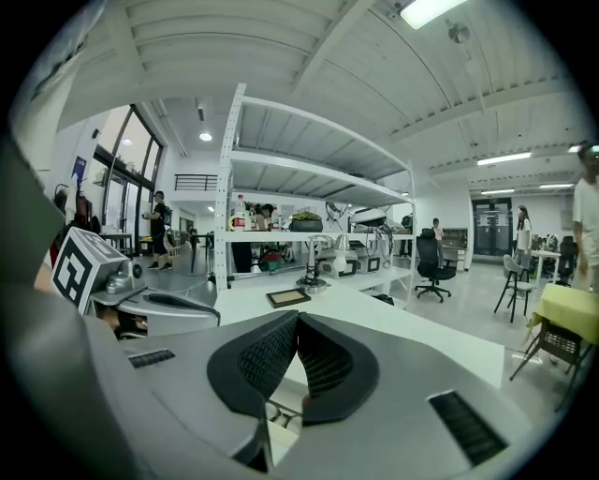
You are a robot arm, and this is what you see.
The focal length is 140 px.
Question: What's the camera's distance to the surface at (183, 182) (centimetres)? Just the number.
Answer: 478.6

Question: What's the range from the camera to the surface at (292, 277) (centimetres)? Just the number.
Answer: 114.1

Question: What is the Euclidean distance between the surface at (292, 277) and the surface at (233, 160) (centimetres)? Just the number.
Answer: 92.0

Question: If you measured from the camera, would the surface at (381, 218) or the surface at (233, 160) be closer?
Answer: surface at (233, 160)

Question: Give the depth of the surface at (340, 262) relative to the camera. Answer in centimetres. Just the number.
Answer: 47.3

Question: From the camera's point of view, is the surface at (247, 290) more than 100 cm away? (Y/N)
Answer: N.

Question: Is the surface at (266, 140) in excess of 83 cm from the lens? (Y/N)
Answer: Y.

